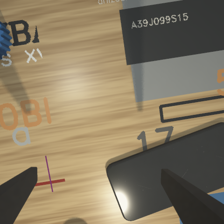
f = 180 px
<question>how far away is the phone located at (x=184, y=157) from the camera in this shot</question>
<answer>22.5 centimetres</answer>
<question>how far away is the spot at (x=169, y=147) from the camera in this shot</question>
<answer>22.2 centimetres</answer>
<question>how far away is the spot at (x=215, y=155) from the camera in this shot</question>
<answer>22.9 centimetres</answer>
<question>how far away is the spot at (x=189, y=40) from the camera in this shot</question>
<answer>22.0 centimetres</answer>
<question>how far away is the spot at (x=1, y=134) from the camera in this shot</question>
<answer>20.8 centimetres</answer>
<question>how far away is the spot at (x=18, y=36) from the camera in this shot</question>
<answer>19.9 centimetres</answer>
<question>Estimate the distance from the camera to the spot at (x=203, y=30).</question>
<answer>22.1 centimetres</answer>
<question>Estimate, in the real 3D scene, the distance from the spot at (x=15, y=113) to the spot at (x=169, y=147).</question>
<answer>18.6 centimetres</answer>
